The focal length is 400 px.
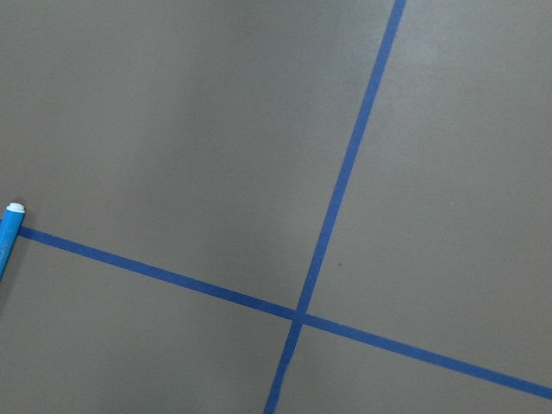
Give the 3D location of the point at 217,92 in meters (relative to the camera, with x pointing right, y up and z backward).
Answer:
(-0.055, 0.105, -0.371)

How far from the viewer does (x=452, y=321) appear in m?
0.361

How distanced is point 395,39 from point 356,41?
36 millimetres

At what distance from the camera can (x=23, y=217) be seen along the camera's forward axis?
0.374 meters

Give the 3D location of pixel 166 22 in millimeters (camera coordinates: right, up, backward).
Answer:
(-103, 172, -374)

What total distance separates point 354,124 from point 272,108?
0.078 metres

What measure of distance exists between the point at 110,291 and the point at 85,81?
200mm

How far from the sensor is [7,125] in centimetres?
37.9

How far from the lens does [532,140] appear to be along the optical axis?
0.359 metres

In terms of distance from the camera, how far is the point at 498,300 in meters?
0.360

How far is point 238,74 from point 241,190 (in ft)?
0.354

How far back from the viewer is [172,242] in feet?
1.219

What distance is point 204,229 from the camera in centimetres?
37.1

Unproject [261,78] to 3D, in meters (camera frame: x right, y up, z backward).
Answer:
(-0.013, 0.118, -0.370)

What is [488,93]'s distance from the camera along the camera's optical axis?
361mm

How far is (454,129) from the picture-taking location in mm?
362

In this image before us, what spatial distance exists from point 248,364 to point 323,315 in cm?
8.3

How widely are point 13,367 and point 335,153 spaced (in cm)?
36.7
